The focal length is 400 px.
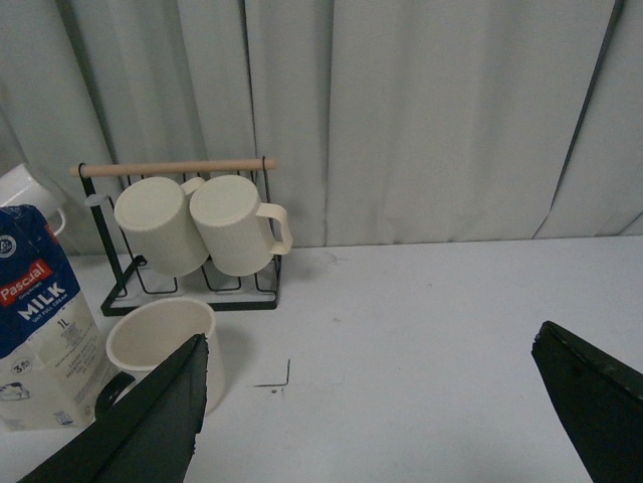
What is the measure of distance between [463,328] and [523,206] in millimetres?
237

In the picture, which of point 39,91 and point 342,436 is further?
point 39,91

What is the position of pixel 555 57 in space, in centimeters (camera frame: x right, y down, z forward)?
(27.4, -22.2, 46.6)

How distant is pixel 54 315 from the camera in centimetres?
31.4

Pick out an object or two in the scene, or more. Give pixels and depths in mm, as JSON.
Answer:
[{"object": "cream mug", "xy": [160, 342], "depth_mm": 396}]

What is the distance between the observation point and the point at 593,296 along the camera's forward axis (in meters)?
0.52

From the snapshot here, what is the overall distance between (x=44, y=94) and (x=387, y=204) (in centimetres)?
45.1

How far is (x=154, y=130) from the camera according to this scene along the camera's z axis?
0.49m

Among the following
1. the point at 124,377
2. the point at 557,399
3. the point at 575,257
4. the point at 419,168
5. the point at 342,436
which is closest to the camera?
the point at 557,399

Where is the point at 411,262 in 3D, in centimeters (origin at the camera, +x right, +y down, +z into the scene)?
(13.3, 2.3, 59.3)

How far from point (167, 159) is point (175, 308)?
0.22m

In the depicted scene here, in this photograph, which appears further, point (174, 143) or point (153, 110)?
point (174, 143)

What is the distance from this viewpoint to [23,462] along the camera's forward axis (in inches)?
13.32

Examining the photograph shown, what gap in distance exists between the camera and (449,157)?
21.08 inches

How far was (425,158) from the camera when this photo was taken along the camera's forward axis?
534 mm

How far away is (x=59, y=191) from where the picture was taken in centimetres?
51.4

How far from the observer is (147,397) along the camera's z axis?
73mm

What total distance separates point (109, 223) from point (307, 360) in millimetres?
329
